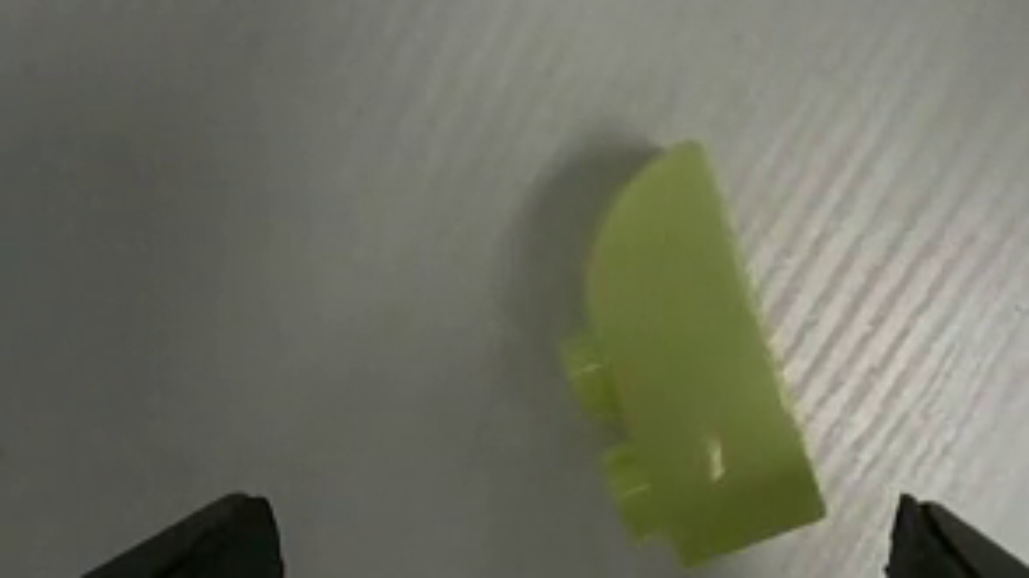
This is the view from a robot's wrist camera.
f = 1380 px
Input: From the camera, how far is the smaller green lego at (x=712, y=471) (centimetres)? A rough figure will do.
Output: approximately 16 cm
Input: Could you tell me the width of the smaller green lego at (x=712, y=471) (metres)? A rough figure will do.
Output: approximately 0.02 m
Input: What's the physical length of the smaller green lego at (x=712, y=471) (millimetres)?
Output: approximately 44 mm
